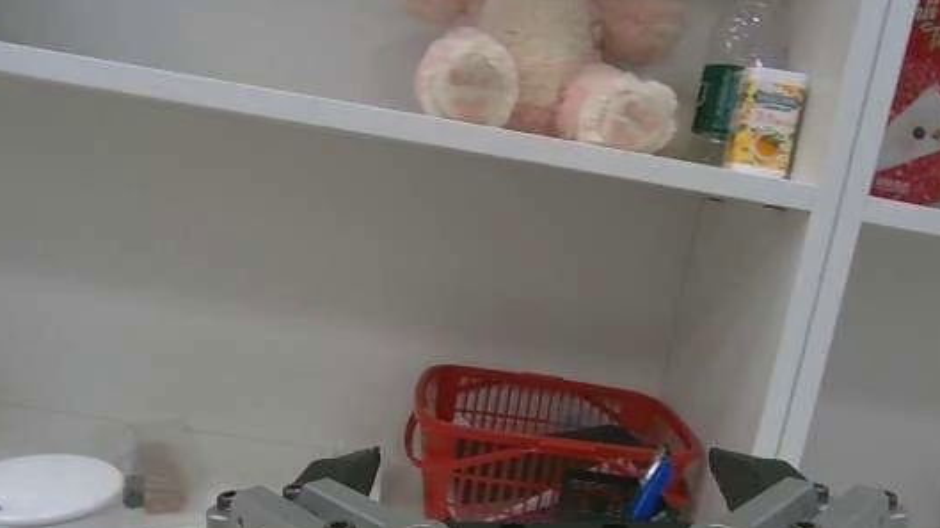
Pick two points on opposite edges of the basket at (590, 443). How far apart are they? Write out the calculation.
Real size ≈ 27.3 cm
Endpoints: (406, 443), (699, 443)
Size in the image = 699 - 406 = 293 px
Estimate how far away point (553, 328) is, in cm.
73.4
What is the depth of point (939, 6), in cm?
61.9
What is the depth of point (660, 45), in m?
0.580
